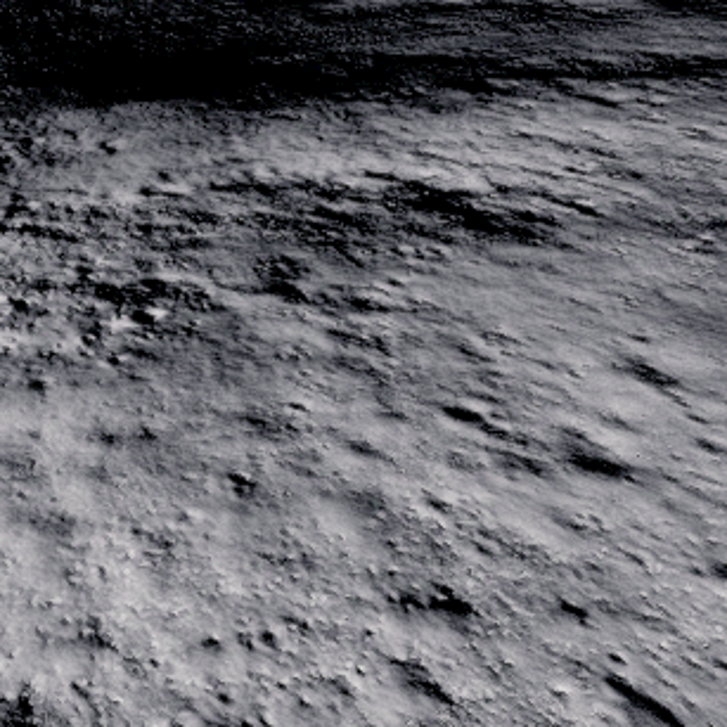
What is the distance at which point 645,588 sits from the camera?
9.83 m

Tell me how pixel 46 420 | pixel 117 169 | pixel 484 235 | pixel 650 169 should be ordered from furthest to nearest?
pixel 117 169, pixel 650 169, pixel 484 235, pixel 46 420

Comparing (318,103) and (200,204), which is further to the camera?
(318,103)

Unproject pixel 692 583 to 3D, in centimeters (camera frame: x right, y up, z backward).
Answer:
(392, -251, -988)

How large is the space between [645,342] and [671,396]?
6.30 ft

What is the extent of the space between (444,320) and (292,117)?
21.3 meters

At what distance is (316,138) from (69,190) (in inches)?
397

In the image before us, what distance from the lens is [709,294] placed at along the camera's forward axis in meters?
16.7

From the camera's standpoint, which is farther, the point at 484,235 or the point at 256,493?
the point at 484,235

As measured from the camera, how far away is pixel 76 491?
11.7 metres

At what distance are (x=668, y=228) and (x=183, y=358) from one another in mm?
13051

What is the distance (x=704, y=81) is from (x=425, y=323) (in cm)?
2539

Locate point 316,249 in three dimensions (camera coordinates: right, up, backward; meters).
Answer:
(-1.30, 3.18, -20.26)

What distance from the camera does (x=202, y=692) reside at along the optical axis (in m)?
8.64

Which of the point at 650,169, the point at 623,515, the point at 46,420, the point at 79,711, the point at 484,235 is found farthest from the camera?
the point at 650,169

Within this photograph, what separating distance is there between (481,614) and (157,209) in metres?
19.0

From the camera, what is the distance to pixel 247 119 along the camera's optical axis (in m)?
34.5

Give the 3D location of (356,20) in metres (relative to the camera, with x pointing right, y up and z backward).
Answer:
(-0.47, 23.47, -48.34)

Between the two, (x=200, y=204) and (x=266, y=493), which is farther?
(x=200, y=204)

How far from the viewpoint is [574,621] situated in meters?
9.41

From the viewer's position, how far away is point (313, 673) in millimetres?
8827

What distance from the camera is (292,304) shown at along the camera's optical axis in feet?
56.9

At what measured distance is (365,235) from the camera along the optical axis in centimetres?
2095
